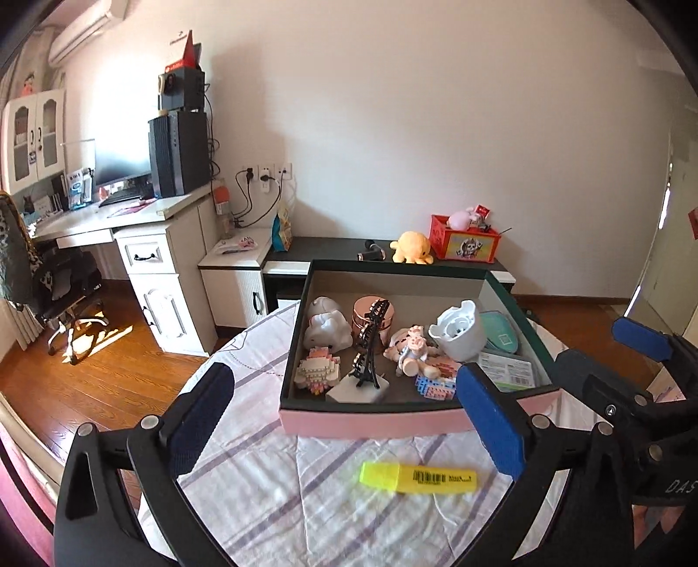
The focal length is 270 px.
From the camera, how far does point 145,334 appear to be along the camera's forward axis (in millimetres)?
1238

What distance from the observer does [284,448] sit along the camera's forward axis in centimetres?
20.5

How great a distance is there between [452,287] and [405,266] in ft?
0.286

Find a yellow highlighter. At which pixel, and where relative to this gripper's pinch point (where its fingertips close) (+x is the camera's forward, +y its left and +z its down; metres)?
(418,476), offset (0.042, -0.062, 0.120)

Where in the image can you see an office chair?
[39, 279]

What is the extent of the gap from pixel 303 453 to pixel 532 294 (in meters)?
2.039

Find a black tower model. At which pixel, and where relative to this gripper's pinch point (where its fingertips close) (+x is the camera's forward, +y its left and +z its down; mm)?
(369,349), offset (122, -26, 25)

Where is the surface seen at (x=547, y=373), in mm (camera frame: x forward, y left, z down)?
(221, -226, 96)

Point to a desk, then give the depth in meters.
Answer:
(131, 218), 0.768 meters

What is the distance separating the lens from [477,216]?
4.326 ft

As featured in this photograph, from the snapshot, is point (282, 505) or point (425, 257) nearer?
point (282, 505)

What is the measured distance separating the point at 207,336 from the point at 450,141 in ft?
5.072

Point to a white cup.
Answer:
[458, 329]

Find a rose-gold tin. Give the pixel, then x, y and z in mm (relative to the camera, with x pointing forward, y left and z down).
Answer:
(361, 306), at (296, -21, 22)

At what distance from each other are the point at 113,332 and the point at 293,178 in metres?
1.446

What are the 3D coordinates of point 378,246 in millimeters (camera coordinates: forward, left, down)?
(1238, -168, -190)

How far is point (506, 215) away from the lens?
133.9 centimetres

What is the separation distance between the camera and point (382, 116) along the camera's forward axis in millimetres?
1089

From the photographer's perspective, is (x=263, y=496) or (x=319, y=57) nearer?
(x=263, y=496)

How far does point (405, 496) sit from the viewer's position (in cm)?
16.8

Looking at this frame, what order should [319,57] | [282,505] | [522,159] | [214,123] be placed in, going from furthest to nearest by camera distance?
[522,159] > [214,123] > [319,57] > [282,505]

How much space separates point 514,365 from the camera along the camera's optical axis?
0.247 m

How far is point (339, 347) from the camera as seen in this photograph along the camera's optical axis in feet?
0.957
